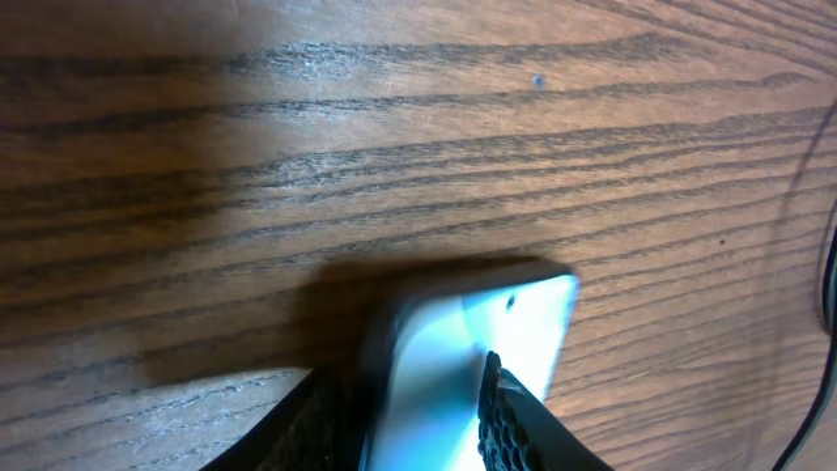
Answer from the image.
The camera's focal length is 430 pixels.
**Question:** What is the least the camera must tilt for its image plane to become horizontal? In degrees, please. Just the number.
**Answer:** 31

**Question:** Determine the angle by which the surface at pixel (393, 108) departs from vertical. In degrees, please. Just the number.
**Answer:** 90

